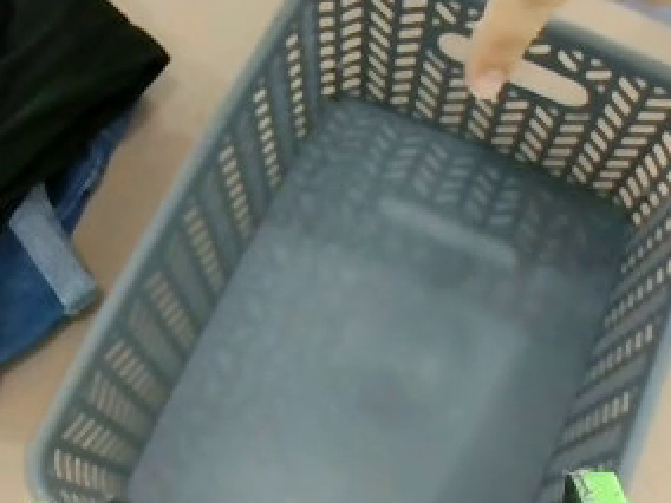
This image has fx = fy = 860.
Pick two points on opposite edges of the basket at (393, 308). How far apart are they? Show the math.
Physical span ≈ 21.9 cm
Edge pixels: (154, 222), (648, 420)
Span in the image = √((648 - 154)² + (420 - 222)²) = 532 px
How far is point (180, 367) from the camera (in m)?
0.45
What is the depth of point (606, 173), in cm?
47.7
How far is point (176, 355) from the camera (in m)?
0.43
